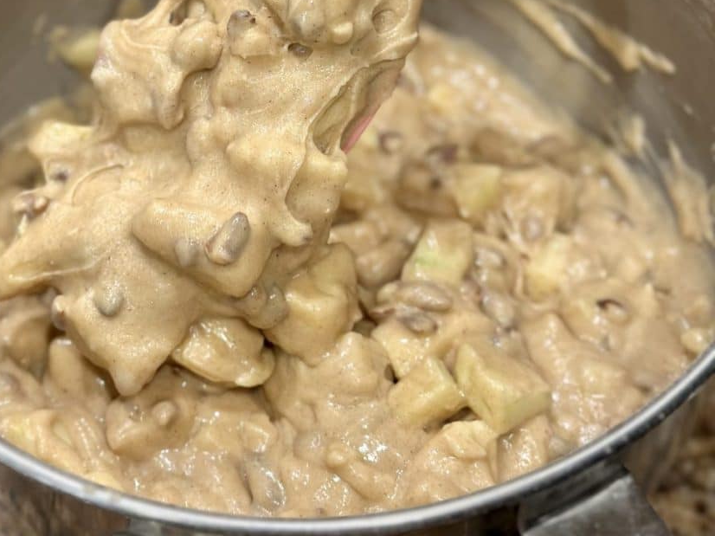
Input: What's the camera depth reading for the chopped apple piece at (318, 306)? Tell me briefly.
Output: About 38.2 cm.
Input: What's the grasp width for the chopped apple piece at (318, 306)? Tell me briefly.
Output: About 1.7 cm.
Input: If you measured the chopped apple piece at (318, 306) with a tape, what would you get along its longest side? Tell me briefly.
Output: Roughly 2.5 cm at its longest.
